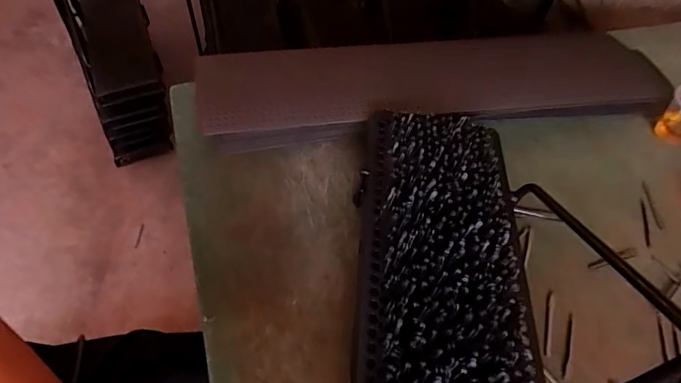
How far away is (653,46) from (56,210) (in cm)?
130.0

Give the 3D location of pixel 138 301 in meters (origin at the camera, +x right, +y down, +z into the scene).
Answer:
(-0.454, 0.247, 1.019)

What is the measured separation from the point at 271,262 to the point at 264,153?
0.465 ft

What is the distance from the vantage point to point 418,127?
0.508m

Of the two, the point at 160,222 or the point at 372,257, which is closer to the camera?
the point at 372,257

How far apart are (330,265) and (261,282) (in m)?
0.074

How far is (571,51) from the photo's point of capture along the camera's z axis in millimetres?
746

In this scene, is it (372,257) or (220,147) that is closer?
(372,257)

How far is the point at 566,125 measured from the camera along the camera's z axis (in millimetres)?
678

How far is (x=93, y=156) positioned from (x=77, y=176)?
0.064m

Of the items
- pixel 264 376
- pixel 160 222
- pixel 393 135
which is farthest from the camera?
pixel 160 222

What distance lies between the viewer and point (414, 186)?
456 mm

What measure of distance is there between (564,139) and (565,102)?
2.08 inches

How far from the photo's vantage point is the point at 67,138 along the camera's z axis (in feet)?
3.969

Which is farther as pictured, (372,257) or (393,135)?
(393,135)

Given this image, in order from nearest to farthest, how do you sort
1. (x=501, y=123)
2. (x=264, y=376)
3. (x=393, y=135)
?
1. (x=264, y=376)
2. (x=393, y=135)
3. (x=501, y=123)

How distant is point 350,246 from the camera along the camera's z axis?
1.638 feet

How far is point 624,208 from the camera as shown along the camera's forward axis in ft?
1.915

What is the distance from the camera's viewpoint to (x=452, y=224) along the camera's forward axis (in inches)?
16.86

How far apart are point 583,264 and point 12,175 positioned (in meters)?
1.259

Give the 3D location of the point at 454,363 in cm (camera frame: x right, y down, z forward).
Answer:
(8.3, 12.7, 35.0)

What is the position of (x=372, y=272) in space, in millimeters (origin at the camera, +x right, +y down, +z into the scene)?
(27, 72, 413)

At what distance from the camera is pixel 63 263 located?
1043 mm
